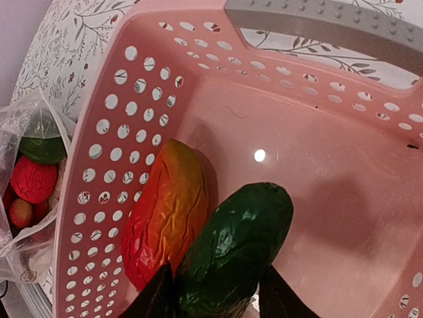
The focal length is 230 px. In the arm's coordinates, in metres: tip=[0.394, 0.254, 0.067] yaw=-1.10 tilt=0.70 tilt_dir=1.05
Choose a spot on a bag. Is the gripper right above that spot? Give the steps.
Bag: pixel (26, 179)
Spot straight below the gripper: (215, 273)
Gap right in the image ≈ -0.260 m
Gap up in the image ≈ 0.046 m
Image right, in the arm's axes = (cos(yaw), sin(yaw)) = (cos(-1.10), sin(-1.10)) = (0.454, -0.891)
Image up, in the arm's axes = (-sin(yaw), cos(yaw)) = (0.891, 0.454)
Move = gap right * image right + gap up * image up = -0.260 * (0.454, -0.891) + 0.046 * (0.891, 0.454) = (-0.077, 0.253) m
New position = tip + move = (0.394, 0.254) + (-0.077, 0.253) = (0.317, 0.507) m
Length of the move = sqrt((-0.077)^2 + 0.253^2) = 0.264 m
Lined up (within 0.02 m)? 0.264 >= 0.02, so no
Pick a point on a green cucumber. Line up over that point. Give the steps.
Green cucumber: pixel (238, 246)
Spot straight below the gripper: (215, 273)
Gap right in the image ≈ 0.017 m
Gap up in the image ≈ 0.020 m
Image right, in the arm's axes = (cos(yaw), sin(yaw)) = (cos(-1.10), sin(-1.10)) = (0.454, -0.891)
Image up, in the arm's axes = (-sin(yaw), cos(yaw)) = (0.891, 0.454)
Move = gap right * image right + gap up * image up = 0.017 * (0.454, -0.891) + 0.020 * (0.891, 0.454) = (0.026, -0.006) m
New position = tip + move = (0.394, 0.254) + (0.026, -0.006) = (0.420, 0.248) m
Length of the move = sqrt(0.026^2 + (-0.006)^2) = 0.027 m
Already lined up (within 0.02 m)? 0.027 >= 0.02, so no
